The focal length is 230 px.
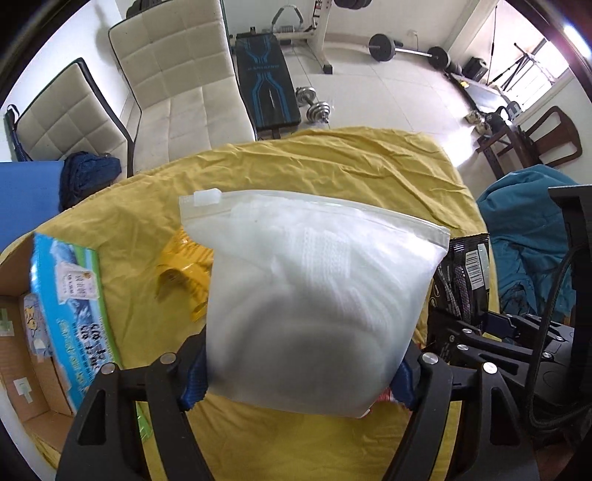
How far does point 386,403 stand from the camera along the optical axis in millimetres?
218

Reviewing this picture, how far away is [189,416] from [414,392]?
26.8 cm

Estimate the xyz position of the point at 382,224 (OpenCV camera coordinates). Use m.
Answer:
(0.034, -0.010, 0.087)

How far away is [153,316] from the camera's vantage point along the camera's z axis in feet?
0.713

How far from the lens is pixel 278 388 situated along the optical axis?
7.8 cm

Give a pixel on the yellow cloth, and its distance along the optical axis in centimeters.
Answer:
(296,163), 26.0 centimeters

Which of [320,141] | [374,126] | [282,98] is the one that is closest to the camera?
[320,141]

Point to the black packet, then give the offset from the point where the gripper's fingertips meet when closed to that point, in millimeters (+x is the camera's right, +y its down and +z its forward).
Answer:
(463, 274), offset (111, -19, -9)

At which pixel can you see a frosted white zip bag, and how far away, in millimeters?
[315, 292], 75 millimeters

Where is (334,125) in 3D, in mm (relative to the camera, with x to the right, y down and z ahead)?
(210, -703, 1133)

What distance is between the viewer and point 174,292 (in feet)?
0.738

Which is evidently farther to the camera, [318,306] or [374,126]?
[374,126]

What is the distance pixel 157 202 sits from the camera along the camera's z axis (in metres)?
0.230

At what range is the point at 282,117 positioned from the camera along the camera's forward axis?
1004 millimetres

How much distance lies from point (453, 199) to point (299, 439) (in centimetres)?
38.9

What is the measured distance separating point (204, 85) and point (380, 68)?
1510mm

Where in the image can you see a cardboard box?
[26, 370]

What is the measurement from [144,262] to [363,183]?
11.01 inches

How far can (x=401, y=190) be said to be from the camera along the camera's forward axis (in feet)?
0.868

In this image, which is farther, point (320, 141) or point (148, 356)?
point (320, 141)

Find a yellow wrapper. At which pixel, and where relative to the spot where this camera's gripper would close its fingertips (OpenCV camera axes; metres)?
(185, 270), offset (-0.101, -0.016, 0.059)

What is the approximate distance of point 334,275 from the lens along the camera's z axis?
0.249 feet
